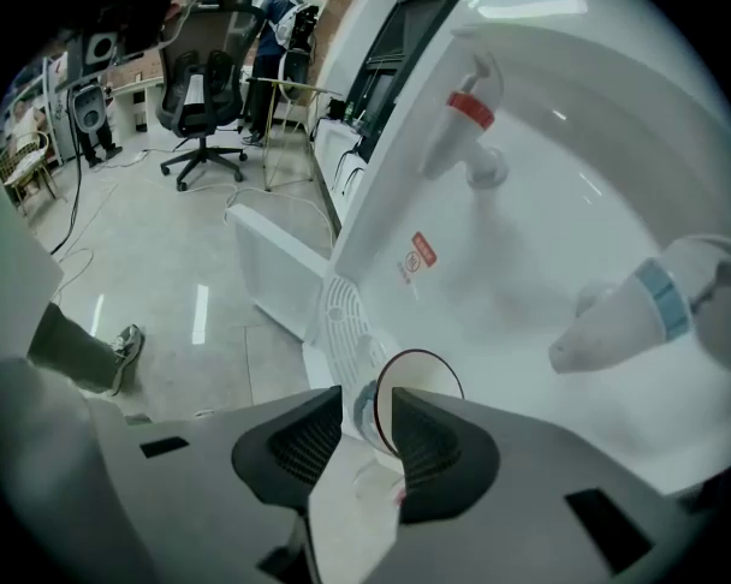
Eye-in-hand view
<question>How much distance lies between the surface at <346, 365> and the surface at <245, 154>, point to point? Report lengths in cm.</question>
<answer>~198.2 cm</answer>
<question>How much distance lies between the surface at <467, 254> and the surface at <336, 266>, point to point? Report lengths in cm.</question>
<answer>~19.0 cm</answer>
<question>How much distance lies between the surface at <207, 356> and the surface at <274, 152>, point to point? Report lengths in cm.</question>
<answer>~203.4 cm</answer>
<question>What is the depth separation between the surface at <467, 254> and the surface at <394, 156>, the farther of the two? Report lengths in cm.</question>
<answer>~2.1 cm</answer>
